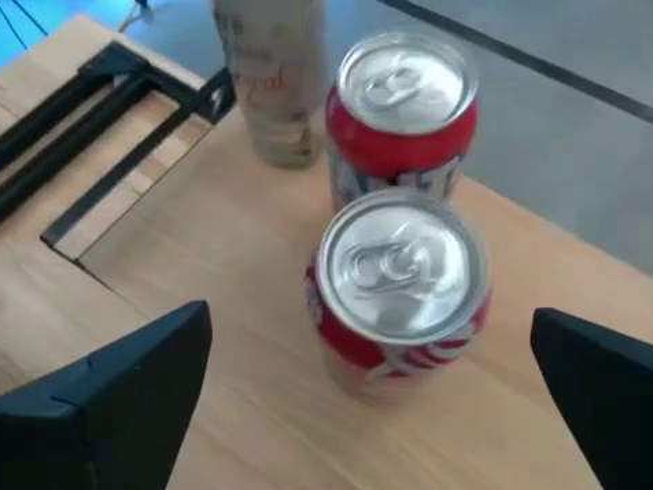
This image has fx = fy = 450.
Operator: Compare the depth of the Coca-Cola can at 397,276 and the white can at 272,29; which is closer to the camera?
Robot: the Coca-Cola can
